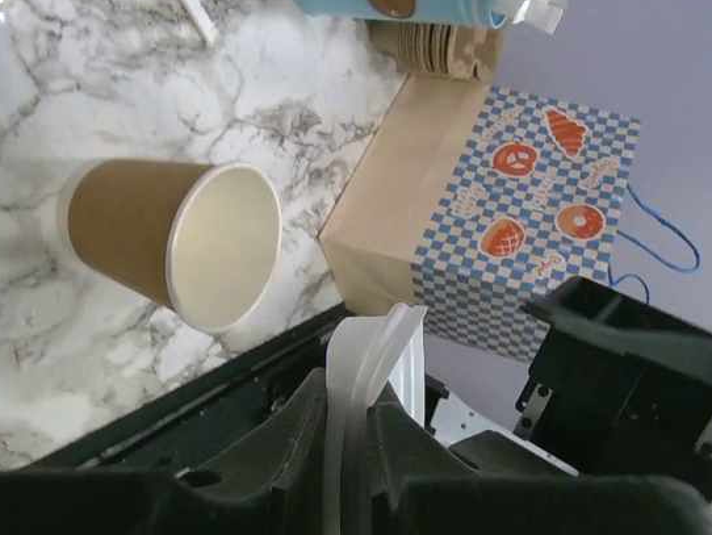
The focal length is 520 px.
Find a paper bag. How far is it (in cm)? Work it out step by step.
Pixel: (485, 191)
Edges: (349, 185), (611, 246)
Size in the image = sqrt((611 - 349)^2 + (246 - 185)^2) = 269 px
Actual size ≈ 27.7 cm
Distance from the camera = focal length * actual size / size in the image = 520 * 27.7 / 269 = 53.5 cm
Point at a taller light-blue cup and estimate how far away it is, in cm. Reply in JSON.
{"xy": [473, 13], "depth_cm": 35.0}
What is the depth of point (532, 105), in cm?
60.5
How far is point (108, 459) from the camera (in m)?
0.353
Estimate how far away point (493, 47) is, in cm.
62.8
